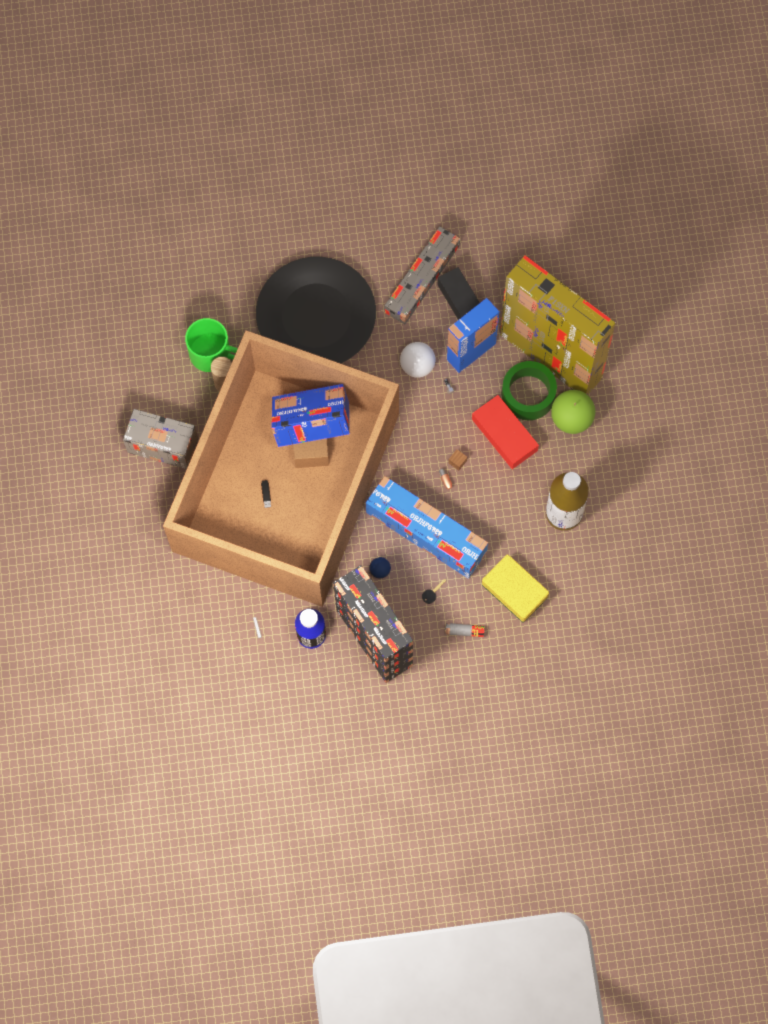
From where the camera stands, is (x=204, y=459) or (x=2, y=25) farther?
(x=2, y=25)

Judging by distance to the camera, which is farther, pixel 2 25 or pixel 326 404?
pixel 2 25

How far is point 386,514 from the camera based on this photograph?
417.9 cm

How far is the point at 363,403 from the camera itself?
4.275 m

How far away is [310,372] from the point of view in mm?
4220

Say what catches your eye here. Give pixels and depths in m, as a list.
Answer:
- block (505, 432): 4.255 m
- cube (457, 460): 4.252 m

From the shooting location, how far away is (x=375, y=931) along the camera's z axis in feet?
13.211

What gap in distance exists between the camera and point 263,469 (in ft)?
14.019

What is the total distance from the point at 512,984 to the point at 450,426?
3.850 feet

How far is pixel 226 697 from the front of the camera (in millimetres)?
4151

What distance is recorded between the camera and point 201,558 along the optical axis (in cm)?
419.3

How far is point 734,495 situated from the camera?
4254 mm

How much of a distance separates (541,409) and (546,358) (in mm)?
100

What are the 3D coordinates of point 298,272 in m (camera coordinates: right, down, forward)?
(-0.164, -0.461, 4.376)

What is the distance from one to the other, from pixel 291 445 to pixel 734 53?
119.5 cm

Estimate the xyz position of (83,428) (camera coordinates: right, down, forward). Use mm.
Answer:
(-568, -158, 4302)

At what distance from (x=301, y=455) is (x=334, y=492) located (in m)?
0.098

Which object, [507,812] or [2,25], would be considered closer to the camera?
[507,812]
